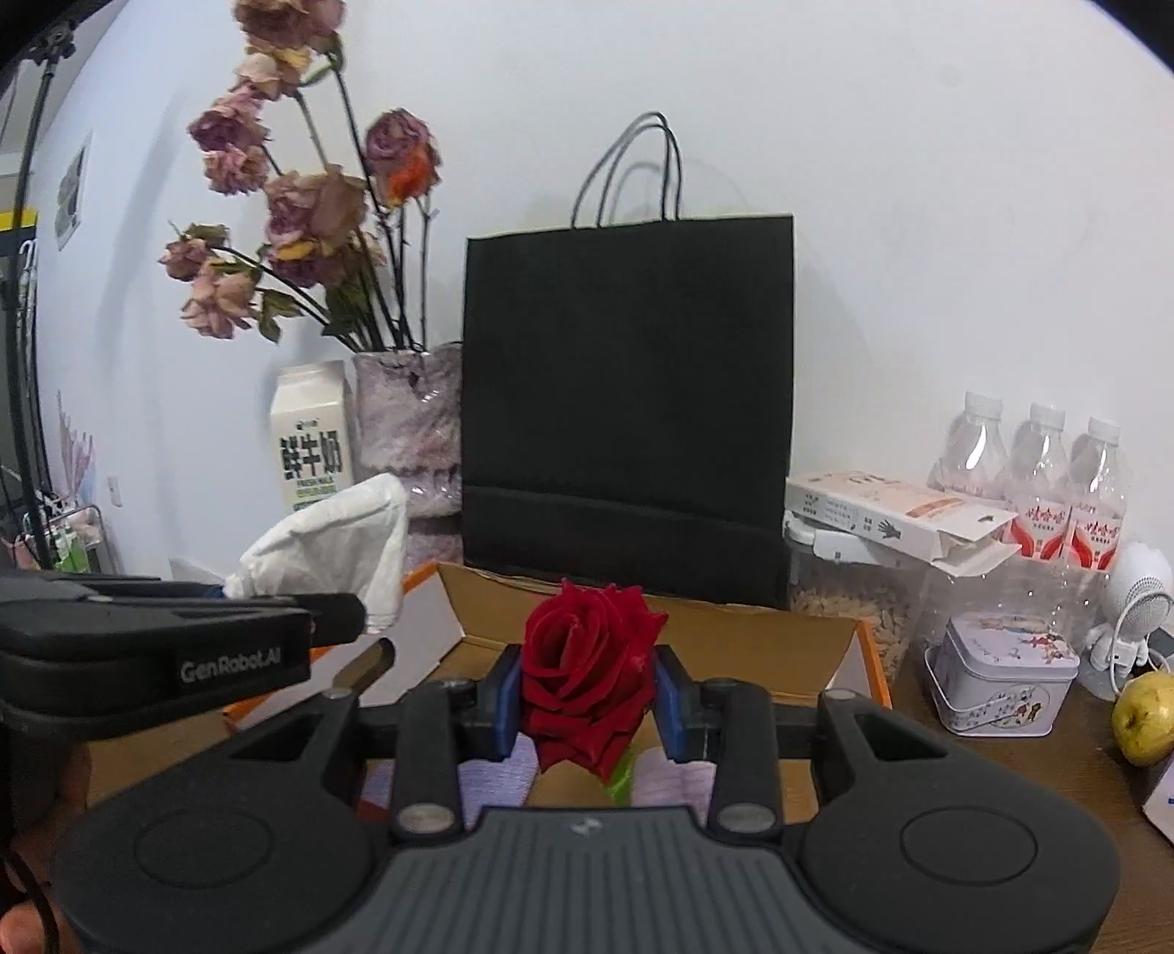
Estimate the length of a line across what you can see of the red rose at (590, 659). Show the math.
True span ≈ 4.4 cm
Edges: (573, 761), (602, 590)
Span in the image = √((602 - 573)² + (761 - 590)²) = 173 px
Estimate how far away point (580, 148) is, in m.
0.412
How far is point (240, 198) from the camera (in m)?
0.590
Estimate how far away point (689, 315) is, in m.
0.326
